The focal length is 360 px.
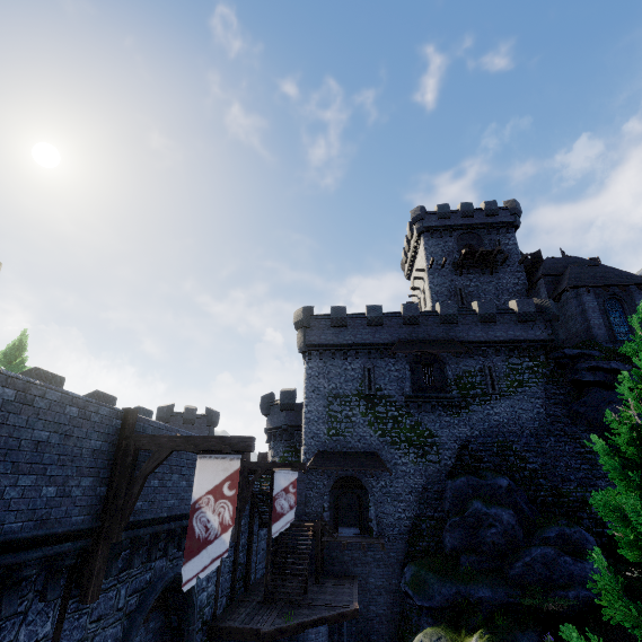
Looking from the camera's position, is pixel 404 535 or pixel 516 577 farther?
pixel 404 535

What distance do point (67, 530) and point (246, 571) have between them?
51.7ft

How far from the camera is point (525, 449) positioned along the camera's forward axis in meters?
25.5

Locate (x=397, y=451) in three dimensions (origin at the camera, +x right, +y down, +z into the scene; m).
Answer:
(5.63, 9.72, 26.63)

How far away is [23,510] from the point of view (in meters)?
5.95

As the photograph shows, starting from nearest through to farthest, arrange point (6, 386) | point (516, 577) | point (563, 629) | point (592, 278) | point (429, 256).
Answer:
point (563, 629) < point (6, 386) < point (516, 577) < point (592, 278) < point (429, 256)

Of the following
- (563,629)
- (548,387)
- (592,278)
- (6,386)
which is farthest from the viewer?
(592,278)

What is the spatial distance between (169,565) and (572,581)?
1949cm

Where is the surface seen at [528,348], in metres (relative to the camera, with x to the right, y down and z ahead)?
(16.38, 2.20, 29.11)

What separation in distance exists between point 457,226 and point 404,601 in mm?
35037

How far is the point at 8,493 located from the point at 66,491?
1290 millimetres

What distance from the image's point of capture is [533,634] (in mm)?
16599

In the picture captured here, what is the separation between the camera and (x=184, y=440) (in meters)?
8.36

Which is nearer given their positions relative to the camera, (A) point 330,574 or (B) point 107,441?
(B) point 107,441

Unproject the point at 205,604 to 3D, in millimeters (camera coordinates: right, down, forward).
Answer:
(-4723, 11605, 14298)

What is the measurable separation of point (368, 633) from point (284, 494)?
44.7 feet

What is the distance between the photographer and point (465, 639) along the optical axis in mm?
16486

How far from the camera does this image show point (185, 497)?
1190 cm

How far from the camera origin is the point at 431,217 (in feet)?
137

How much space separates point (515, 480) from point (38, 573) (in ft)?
86.9

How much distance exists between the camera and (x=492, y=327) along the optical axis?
2966 centimetres

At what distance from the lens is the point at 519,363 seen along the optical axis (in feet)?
93.9
